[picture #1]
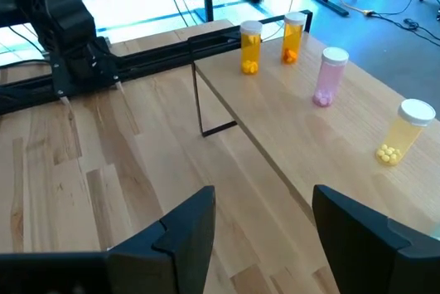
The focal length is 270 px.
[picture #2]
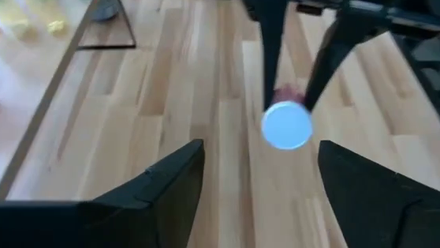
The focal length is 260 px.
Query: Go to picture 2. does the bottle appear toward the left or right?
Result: Left.
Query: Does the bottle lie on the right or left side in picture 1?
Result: Right.
